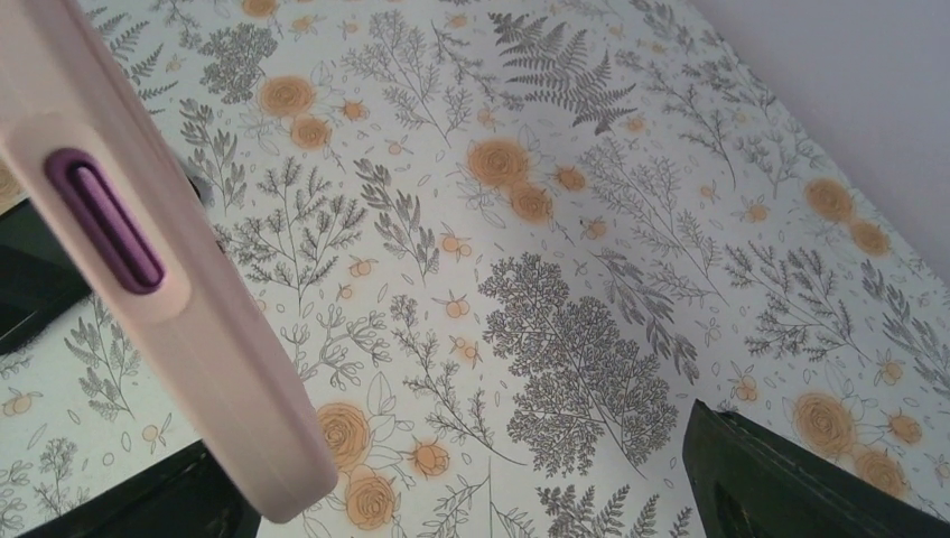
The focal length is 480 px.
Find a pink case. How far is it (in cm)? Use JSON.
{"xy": [84, 150], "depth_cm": 5.7}
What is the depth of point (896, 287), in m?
0.351
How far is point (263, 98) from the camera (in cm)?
36.8
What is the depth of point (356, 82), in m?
0.383
